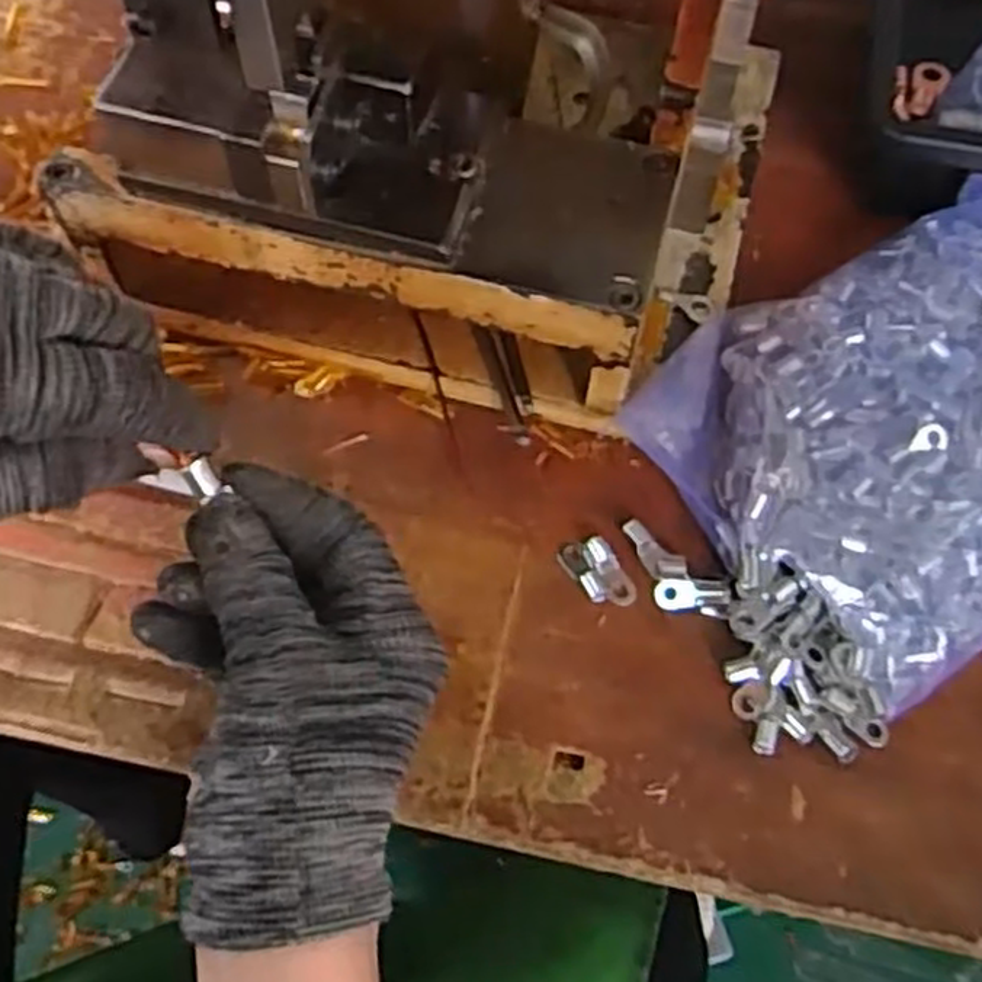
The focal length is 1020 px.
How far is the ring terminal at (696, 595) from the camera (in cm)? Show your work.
Endpoints: (653, 594), (731, 599)
Real span: about 3.1 cm
Span in the image = sqrt((731 - 653)^2 + (599 - 594)^2) = 78 px
Depth = focal length * real span / span in the image = 1020 * 3.1 / 78 = 40.5 cm
